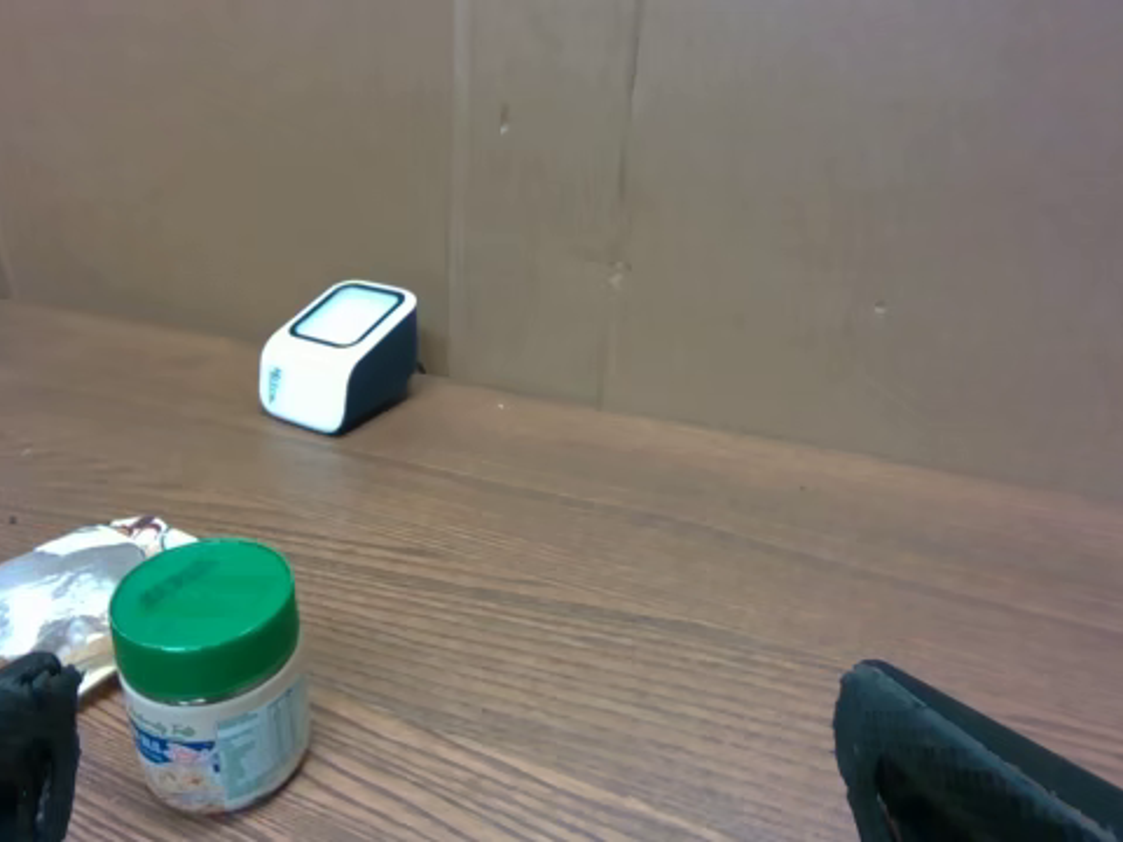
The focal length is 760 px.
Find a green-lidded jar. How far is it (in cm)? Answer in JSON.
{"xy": [204, 611], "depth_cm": 26.9}
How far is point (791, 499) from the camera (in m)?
0.511
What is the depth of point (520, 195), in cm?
61.6
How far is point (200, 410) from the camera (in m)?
0.625
